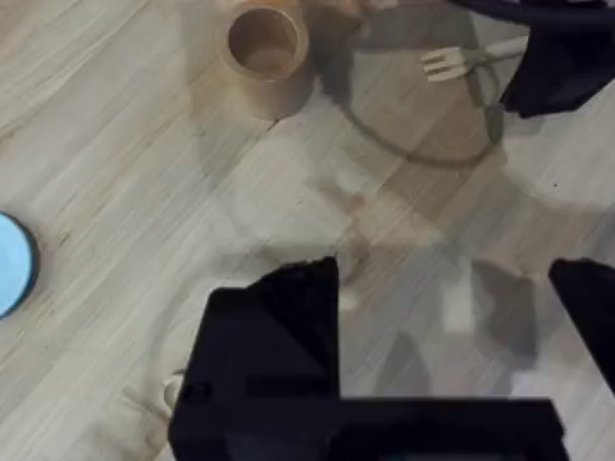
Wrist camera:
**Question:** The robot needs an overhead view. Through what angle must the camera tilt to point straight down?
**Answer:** About 10 deg.

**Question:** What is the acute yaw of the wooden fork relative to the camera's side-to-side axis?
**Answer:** About 14 deg.

